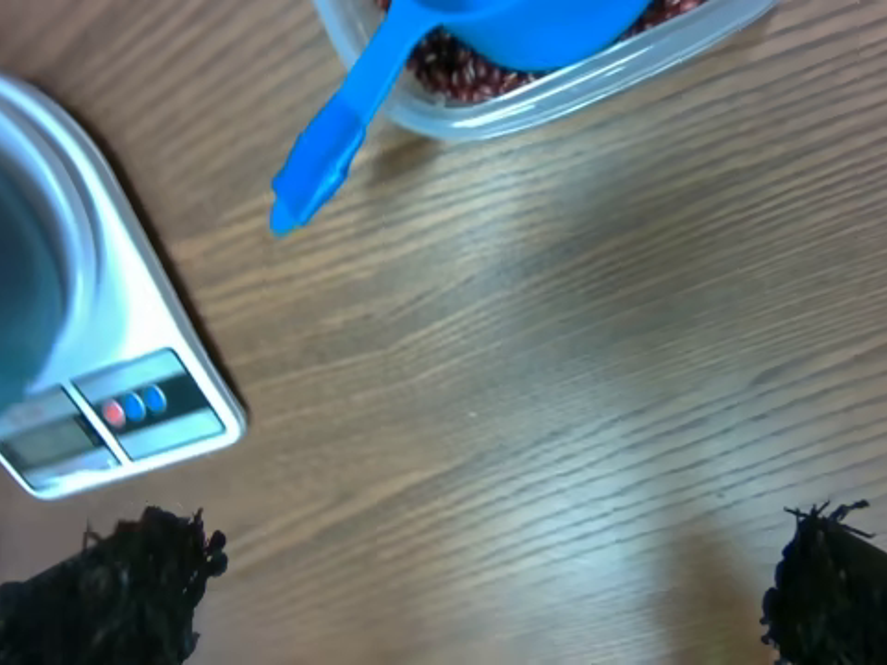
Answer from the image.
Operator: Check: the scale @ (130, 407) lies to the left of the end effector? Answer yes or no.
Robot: yes
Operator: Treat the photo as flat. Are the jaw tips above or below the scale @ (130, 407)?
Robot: below
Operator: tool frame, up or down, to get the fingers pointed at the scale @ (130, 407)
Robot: down
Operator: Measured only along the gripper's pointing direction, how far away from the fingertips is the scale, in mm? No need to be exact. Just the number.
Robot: 198
